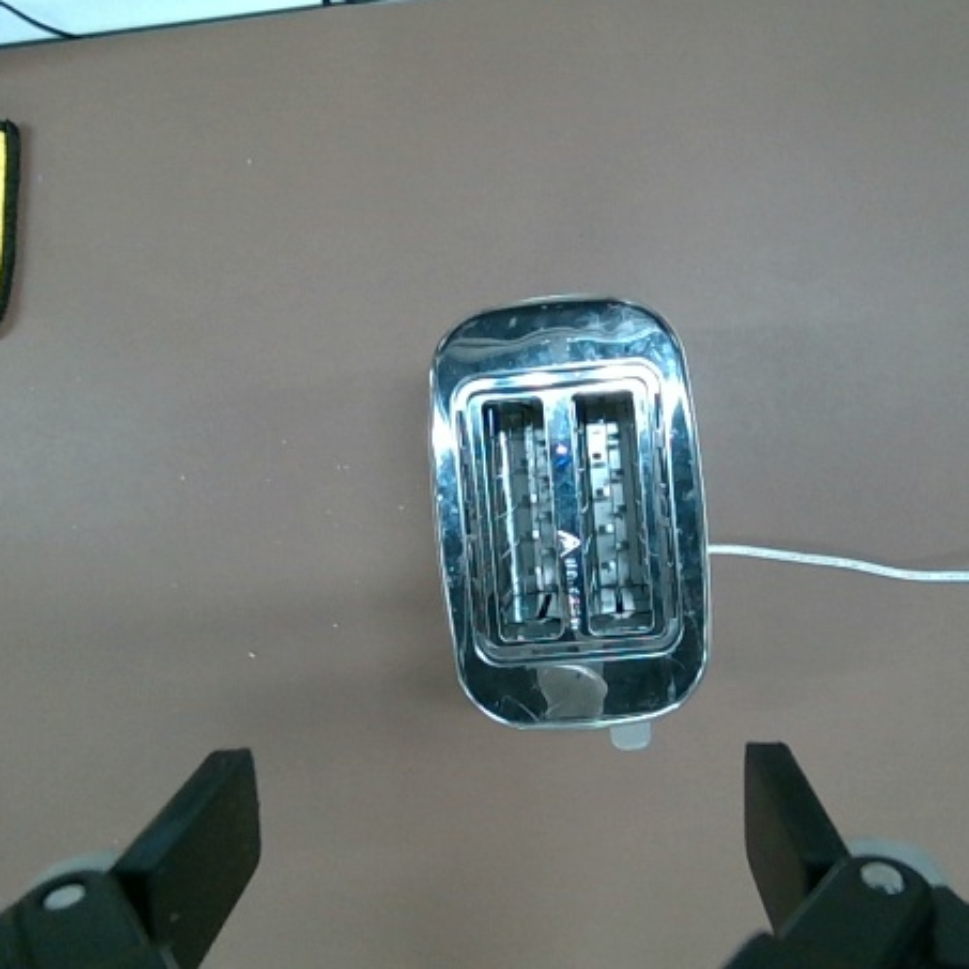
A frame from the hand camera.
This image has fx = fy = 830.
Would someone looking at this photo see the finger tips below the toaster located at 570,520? yes
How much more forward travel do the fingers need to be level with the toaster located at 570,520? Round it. 31 cm
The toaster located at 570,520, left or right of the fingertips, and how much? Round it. right by 2 cm
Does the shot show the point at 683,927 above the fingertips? no
